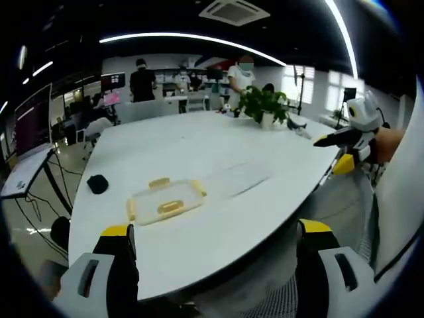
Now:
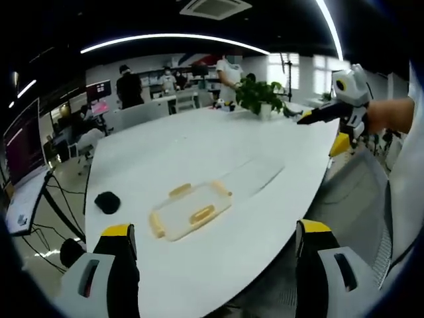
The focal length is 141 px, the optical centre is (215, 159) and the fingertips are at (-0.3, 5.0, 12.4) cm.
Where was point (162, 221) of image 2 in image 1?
[135, 207]
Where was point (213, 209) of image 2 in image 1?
[182, 204]
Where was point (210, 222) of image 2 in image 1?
[178, 216]
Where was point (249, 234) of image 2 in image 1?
[212, 234]
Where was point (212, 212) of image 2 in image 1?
[182, 207]
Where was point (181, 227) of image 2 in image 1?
[151, 215]
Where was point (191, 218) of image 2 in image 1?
[159, 208]
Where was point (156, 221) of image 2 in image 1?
[131, 206]
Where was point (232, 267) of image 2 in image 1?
[186, 261]
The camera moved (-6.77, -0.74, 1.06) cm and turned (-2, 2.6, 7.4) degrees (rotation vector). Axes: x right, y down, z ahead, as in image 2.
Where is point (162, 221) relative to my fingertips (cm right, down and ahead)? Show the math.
In image 1: (135, 207)
Lens distortion: too large to triangulate
Depth ≈ 28.0 cm
Right of the camera ≈ -12.1 cm
Down from the camera ≈ 14.1 cm
From the fingertips = (right, down, depth) - fingertips = (-12.1, 14.1, 28.0) - (-0.3, 5.0, 12.4) = (-11.8, 9.1, 15.6) cm
Between the fingers? no
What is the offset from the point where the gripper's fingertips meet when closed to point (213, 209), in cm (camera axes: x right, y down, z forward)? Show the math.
In image 1: (182, 204)
Lens distortion: small
Corrected for the turn = (182, 204) rotated by (2, -2.6, -7.4) degrees = (181, 203)
Parallax in x = 181 - 213 = -32 px
Pixels from centre = 181 - 215 = -34 px
Depth = (focal length × move right - pixels from centre × move ahead) / parallax = (141 × (-6.77) - (-34) × 1.06) / (-32) = (-954.57 - (-36.04)) / (-32) = -918.53 / (-32) = 28.7 cm
Right of the camera ≈ -0.4 cm
Down from the camera ≈ 10.6 cm
From the fingertips = (right, down, depth) - fingertips = (-0.4, 10.6, 28.7) - (-0.3, 5.0, 12.4) = (-0.1, 5.6, 16.3) cm
Between the fingers? no
